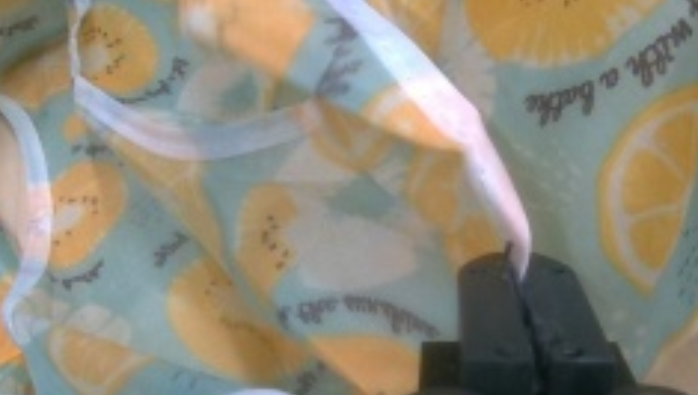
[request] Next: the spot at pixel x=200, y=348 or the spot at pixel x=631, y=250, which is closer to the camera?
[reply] The spot at pixel x=631, y=250
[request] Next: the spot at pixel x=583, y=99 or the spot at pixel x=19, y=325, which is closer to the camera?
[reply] The spot at pixel x=583, y=99
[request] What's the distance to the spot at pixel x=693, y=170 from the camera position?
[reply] About 13 cm
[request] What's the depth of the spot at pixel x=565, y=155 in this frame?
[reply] About 14 cm
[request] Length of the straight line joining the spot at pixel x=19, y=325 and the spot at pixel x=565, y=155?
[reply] About 17 cm
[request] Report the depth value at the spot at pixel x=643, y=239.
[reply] About 13 cm
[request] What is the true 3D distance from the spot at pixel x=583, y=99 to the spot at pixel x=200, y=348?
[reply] About 12 cm
